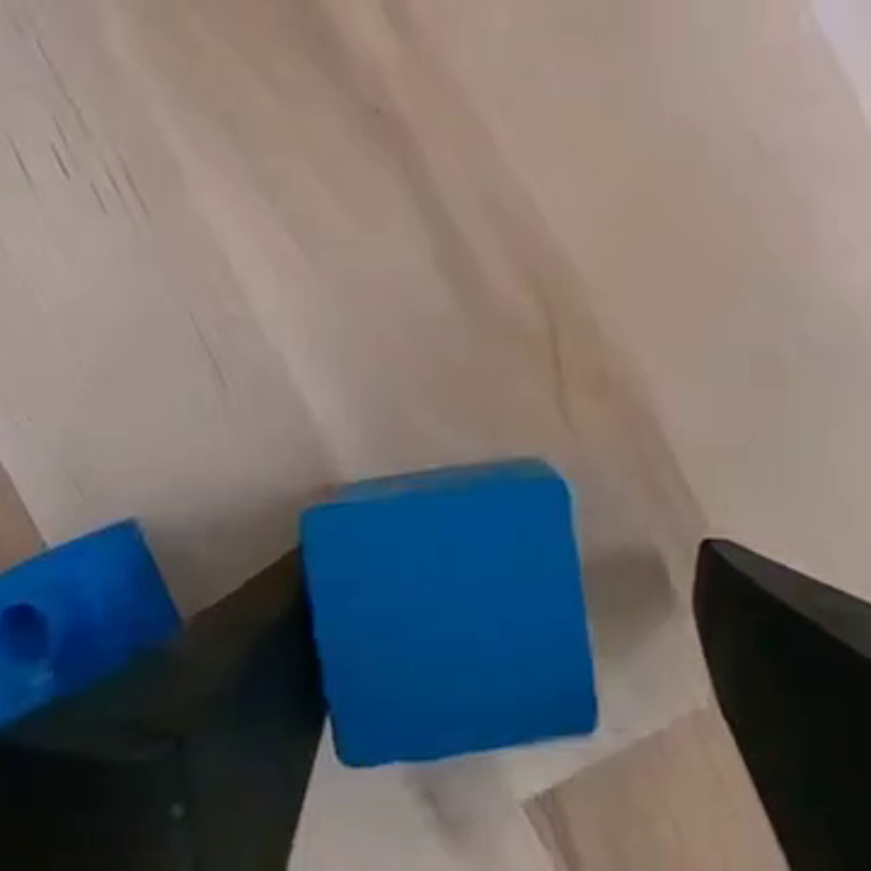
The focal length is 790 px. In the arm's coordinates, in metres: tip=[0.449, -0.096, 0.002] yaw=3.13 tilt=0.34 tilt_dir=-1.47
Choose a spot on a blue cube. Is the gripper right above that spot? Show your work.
Blue cube: pixel (451, 613)
Where the gripper would land: (530, 571)
Gap right in the image ~ -0.010 m
Gap up in the image ~ 0.000 m
Image right, in the arm's axes = (cos(yaw), sin(yaw)) = (cos(3.13), sin(3.13)) = (-1.000, 0.012)
Image up, in the arm's axes = (-sin(yaw), cos(yaw)) = (-0.012, -1.000)
Move = gap right * image right + gap up * image up = -0.010 * (-1.000, 0.012) + 0.000 * (-0.012, -1.000) = (0.010, 0.000) m
Target = tip + move = (0.449, -0.096) + (0.010, 0.000) = (0.459, -0.096) m
Distance to move = sqrt(0.010**2 + 0.000**2) = 0.010 m
Lined up (within 0.02 m)? 0.010 < 0.02, so yes
